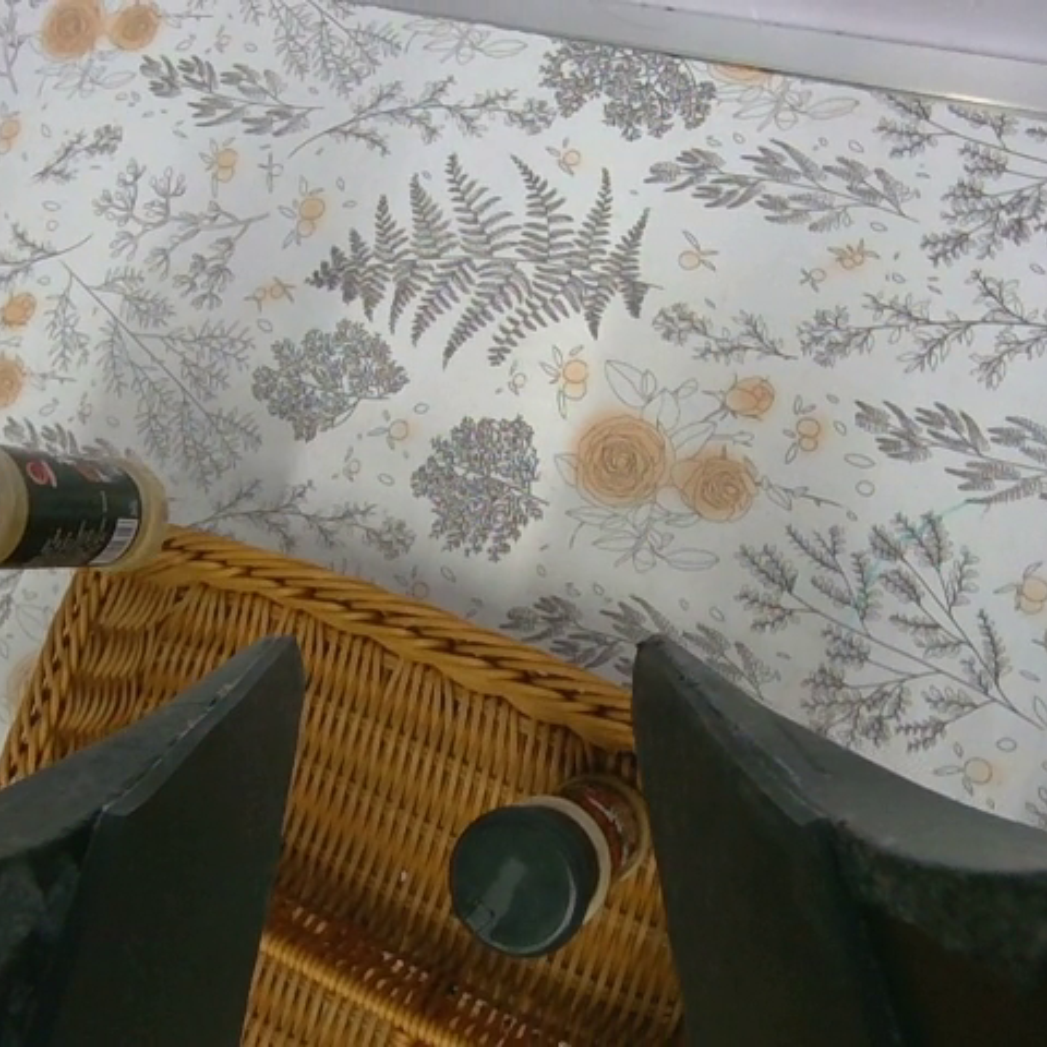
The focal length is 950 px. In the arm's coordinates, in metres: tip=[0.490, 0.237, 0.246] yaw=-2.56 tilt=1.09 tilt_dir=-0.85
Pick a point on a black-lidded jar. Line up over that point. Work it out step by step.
Black-lidded jar: at (550, 849)
Where the gripper would land: (605, 687)
Gap right in the image ≈ -0.009 m
Gap up in the image ≈ -0.045 m
Image right, in the arm's axes = (cos(yaw), sin(yaw)) = (cos(-2.56), sin(-2.56)) = (-0.836, -0.549)
Image up, in the arm's axes = (-sin(yaw), cos(yaw)) = (0.549, -0.836)
Move = gap right · image right + gap up · image up = -0.009 · (-0.836, -0.549) + (-0.045) · (0.549, -0.836) = (-0.017, 0.043) m
New position = tip + move = (0.490, 0.237) + (-0.017, 0.043) = (0.473, 0.280) m
Length of the move = √((-0.017)² + 0.043²) = 0.046 m
Lined up before the move (within 0.02 m)? 0.046 ≥ 0.02, so no
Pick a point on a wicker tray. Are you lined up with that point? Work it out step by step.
Wicker tray: at (454, 720)
Where the gripper would land: (605, 687)
Gap right in the image ≈ -0.068 m
Gap up in the image ≈ -0.010 m
Image right, in the arm's axes = (cos(yaw), sin(yaw)) = (cos(-2.56), sin(-2.56)) = (-0.836, -0.549)
Image up, in the arm's axes = (-sin(yaw), cos(yaw)) = (0.549, -0.836)
Move = gap right · image right + gap up · image up = -0.068 · (-0.836, -0.549) + (-0.010) · (0.549, -0.836) = (0.051, 0.046) m
New position = tip + move = (0.490, 0.237) + (0.051, 0.046) = (0.541, 0.283) m
Length of the move = √(0.051² + 0.046²) = 0.069 m
Lined up (within 0.02 m)? 0.069 ≥ 0.02, so no
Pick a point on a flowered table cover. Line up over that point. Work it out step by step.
Flowered table cover: at (847, 382)
Where the gripper would land: (605, 687)
Gap right in the image ≈ 0.093 m
Gap up in the image ≈ 0.120 m
Image right, in the arm's axes = (cos(yaw), sin(yaw)) = (cos(-2.56), sin(-2.56)) = (-0.836, -0.549)
Image up, in the arm's axes = (-sin(yaw), cos(yaw)) = (0.549, -0.836)
Move = gap right · image right + gap up · image up = 0.093 · (-0.836, -0.549) + 0.120 · (0.549, -0.836) = (-0.012, -0.151) m
New position = tip + move = (0.490, 0.237) + (-0.012, -0.151) = (0.478, 0.086) m
Length of the move = √((-0.012)² + (-0.151)²) = 0.151 m
Lined up before the move (within 0.02 m)? 0.151 ≥ 0.02, so no
